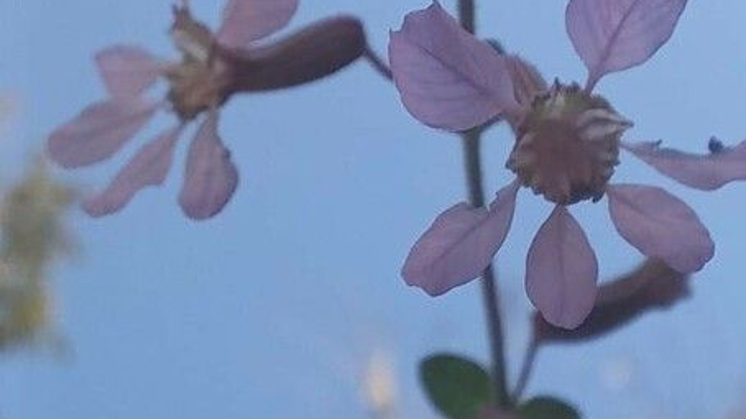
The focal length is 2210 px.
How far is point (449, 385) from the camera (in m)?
0.15
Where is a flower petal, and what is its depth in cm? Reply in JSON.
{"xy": [713, 163], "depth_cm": 13.4}
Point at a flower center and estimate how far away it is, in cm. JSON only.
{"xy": [567, 145], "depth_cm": 13.6}
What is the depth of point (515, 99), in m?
0.14
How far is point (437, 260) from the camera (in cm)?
12.8
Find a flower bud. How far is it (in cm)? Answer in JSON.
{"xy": [621, 303], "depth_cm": 15.2}
